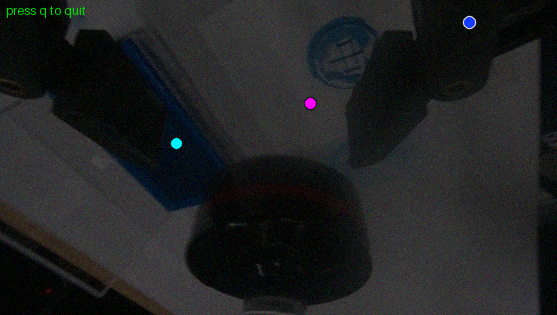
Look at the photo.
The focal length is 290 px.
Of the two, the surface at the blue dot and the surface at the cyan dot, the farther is the surface at the cyan dot.
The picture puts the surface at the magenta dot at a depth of nineteen centimetres.
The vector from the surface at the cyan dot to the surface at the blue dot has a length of nineteen centimetres.
